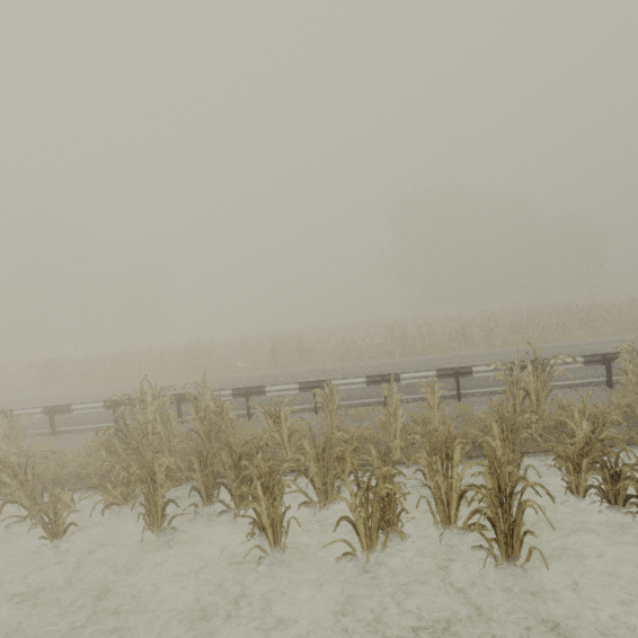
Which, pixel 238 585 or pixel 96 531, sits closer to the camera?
pixel 238 585

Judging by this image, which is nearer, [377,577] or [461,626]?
[461,626]

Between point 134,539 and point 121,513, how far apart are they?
0.54 metres

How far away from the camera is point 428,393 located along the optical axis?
25.9 ft

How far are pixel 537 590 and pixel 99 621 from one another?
18.6 feet

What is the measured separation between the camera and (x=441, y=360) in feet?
51.4

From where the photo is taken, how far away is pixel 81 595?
520cm

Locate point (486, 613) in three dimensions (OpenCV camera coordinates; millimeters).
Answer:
(1984, 3493, 4147)

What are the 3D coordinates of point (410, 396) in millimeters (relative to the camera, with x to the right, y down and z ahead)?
(2743, 2318, 10641)

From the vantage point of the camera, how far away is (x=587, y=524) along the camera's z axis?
5507mm

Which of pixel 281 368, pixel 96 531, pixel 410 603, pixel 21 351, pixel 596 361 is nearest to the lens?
pixel 410 603

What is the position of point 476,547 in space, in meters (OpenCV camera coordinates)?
(2.02, 2.93, 4.52)

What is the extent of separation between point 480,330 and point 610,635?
63.9ft

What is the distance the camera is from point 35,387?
847 inches

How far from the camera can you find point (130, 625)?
457 centimetres

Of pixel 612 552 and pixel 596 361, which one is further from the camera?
pixel 596 361

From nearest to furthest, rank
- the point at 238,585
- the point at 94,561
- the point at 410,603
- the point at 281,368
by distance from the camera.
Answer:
1. the point at 410,603
2. the point at 238,585
3. the point at 94,561
4. the point at 281,368

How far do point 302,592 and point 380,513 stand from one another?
147cm
